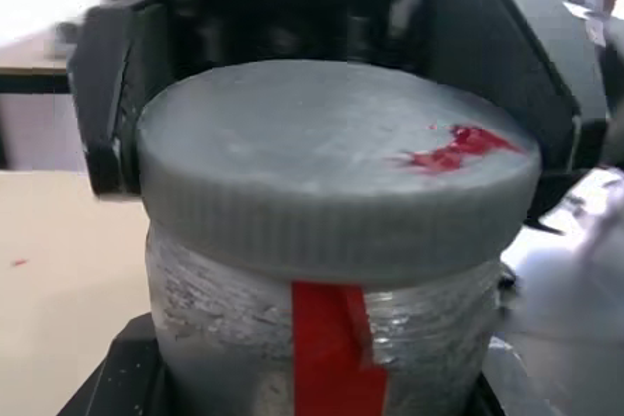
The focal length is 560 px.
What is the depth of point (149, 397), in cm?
6.8
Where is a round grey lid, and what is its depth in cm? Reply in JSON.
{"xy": [423, 189], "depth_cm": 5.4}
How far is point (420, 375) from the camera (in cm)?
6.1
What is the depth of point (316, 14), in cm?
10.9
